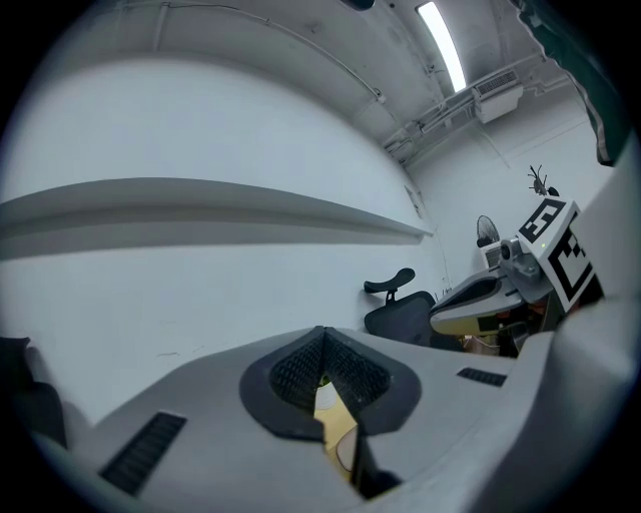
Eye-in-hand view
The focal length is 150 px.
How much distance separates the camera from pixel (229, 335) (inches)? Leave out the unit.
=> 16.0
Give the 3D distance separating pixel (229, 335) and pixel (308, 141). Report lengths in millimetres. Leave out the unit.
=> 1004
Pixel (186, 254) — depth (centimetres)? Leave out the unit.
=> 38.8
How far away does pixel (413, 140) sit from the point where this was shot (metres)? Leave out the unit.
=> 2.054
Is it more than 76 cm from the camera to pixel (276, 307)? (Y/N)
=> N.
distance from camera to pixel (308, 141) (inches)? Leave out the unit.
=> 29.8
